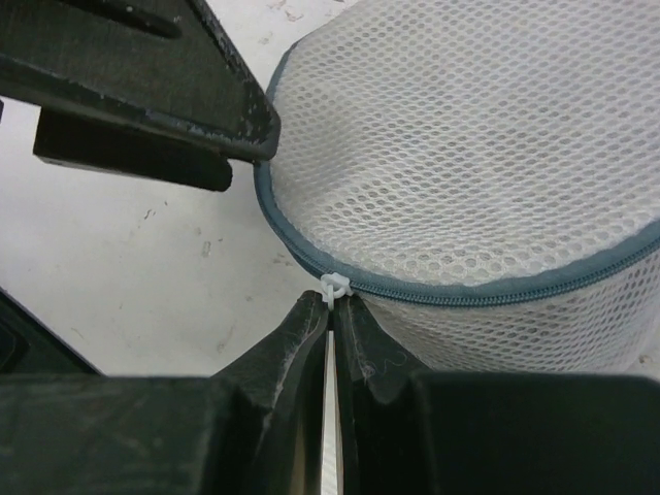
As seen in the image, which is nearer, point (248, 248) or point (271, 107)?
point (271, 107)

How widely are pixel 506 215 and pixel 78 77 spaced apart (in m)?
0.117

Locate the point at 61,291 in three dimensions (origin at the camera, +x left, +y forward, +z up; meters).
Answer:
(0.203, 0.340, -0.033)

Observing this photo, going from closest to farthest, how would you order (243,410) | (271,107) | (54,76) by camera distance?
(243,410) < (54,76) < (271,107)

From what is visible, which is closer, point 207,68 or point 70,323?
point 207,68

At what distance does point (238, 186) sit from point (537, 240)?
0.817ft

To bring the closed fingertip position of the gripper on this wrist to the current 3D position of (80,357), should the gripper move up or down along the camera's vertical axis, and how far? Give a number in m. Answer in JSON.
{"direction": "down", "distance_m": 0.059}

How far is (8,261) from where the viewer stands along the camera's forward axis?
0.364 m

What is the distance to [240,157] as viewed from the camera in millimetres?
120

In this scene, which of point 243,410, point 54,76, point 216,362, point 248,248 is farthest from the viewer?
point 248,248

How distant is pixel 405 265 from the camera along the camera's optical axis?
132 mm

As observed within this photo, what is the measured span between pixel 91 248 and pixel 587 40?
34.5 centimetres

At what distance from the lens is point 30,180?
0.391 meters

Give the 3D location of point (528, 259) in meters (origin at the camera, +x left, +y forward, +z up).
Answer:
(-0.056, 0.124, -0.003)

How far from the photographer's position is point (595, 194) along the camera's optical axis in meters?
0.129

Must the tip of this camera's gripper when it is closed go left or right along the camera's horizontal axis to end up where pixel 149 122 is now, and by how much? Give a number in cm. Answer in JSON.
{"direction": "left", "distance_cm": 4.2}

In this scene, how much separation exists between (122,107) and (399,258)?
0.272ft

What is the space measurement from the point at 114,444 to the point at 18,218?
429 millimetres

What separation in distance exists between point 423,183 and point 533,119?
0.043m

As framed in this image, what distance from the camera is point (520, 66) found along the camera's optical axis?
16.0 centimetres

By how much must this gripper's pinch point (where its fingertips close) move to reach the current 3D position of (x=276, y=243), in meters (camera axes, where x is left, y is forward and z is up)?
(0.037, 0.161, 0.021)

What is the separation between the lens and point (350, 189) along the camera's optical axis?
0.155m

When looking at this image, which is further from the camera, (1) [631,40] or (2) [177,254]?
(2) [177,254]

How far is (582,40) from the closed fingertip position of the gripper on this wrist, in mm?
127

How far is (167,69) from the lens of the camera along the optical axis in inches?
4.18

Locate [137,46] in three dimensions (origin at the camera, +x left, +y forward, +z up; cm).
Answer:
(4.4, 10.3, 4.6)

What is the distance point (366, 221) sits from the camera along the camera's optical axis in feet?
0.481
